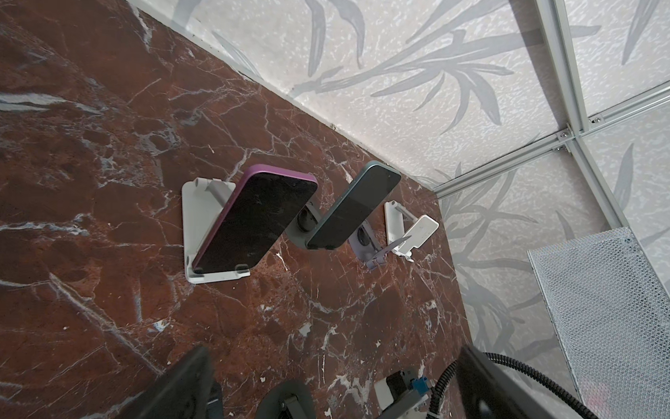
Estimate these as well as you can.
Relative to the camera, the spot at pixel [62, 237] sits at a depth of 22.5 cm.
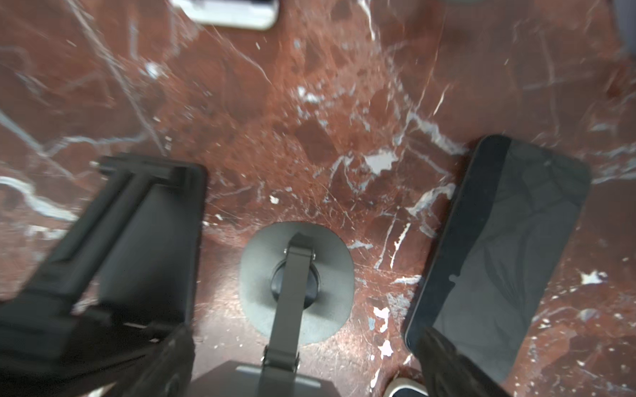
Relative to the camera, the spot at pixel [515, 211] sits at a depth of 16.5 cm.
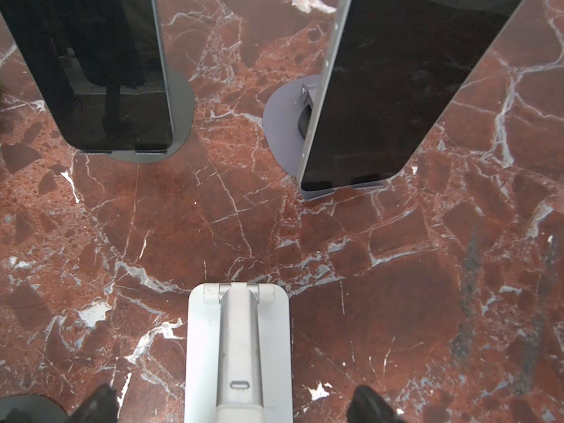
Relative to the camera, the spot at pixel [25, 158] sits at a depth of 19.8 cm.
